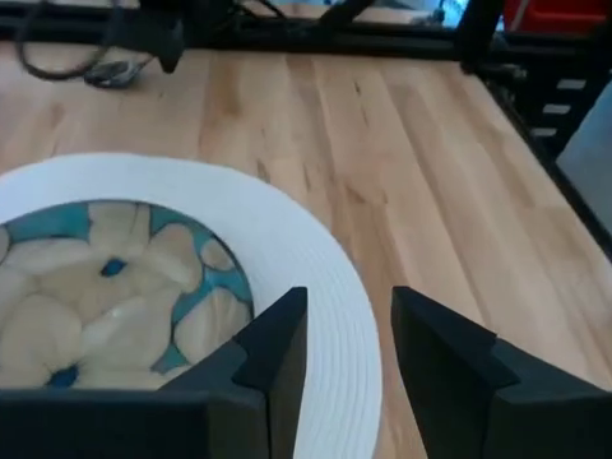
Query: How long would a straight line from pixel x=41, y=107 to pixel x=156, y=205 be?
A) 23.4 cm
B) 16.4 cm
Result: A
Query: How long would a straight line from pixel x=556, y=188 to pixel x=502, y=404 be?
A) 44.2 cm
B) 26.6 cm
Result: A
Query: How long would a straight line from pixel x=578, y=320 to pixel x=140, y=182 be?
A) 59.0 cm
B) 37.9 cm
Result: B
